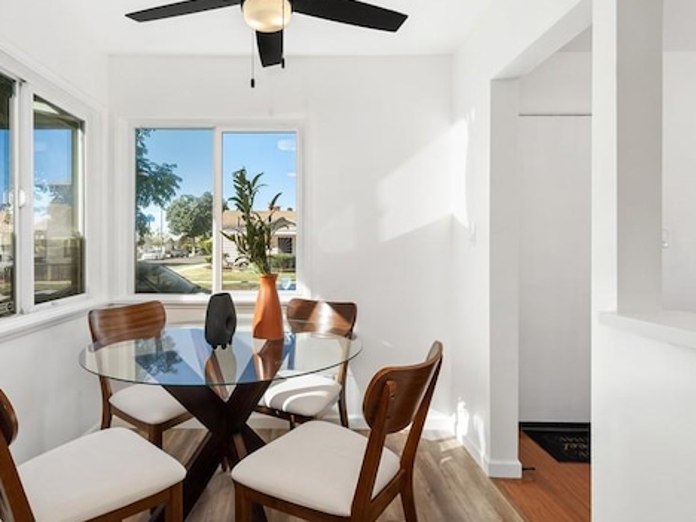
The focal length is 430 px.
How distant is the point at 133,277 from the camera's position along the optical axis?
9.93ft

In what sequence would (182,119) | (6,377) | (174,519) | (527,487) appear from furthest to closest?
(182,119), (527,487), (6,377), (174,519)

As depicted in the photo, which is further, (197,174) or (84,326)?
(197,174)

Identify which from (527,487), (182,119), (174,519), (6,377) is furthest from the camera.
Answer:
(182,119)

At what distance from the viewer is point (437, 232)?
315 cm

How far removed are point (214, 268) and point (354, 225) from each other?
1.07m

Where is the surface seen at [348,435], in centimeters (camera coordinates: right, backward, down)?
(-1, -175, 70)

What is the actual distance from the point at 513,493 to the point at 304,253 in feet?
6.18

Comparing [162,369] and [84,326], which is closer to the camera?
[162,369]

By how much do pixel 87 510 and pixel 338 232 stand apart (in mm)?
2182

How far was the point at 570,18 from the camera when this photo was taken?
1.84 m

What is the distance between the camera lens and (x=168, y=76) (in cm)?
291

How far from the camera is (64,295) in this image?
253 centimetres

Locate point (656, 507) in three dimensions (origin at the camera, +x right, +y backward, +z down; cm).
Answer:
(86, -134, 70)

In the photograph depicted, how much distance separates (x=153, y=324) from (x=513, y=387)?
2.16m

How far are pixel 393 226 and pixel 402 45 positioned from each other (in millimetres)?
1230

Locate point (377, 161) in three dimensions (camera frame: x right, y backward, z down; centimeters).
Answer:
(19, -308, -72)

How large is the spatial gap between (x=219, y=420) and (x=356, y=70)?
247 centimetres

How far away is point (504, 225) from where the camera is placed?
2.55 metres

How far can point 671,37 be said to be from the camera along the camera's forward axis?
2.81 metres

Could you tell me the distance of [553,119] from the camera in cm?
310

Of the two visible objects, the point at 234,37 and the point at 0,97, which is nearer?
the point at 0,97

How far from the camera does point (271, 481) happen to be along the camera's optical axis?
1438 mm
